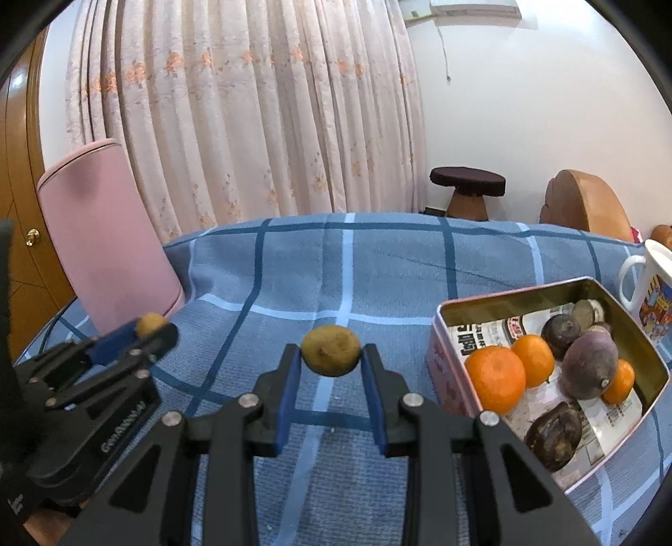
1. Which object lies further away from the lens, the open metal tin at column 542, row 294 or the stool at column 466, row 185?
The stool
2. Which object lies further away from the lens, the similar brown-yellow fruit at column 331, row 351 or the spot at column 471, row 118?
The spot at column 471, row 118
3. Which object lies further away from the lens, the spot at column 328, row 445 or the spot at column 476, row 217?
The spot at column 476, row 217
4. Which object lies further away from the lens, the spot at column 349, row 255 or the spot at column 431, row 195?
The spot at column 431, row 195
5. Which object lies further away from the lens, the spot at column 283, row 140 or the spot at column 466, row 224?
The spot at column 283, row 140
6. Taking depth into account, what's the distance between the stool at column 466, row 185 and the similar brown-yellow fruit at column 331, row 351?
193.8cm
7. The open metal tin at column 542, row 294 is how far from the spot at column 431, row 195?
247.6cm
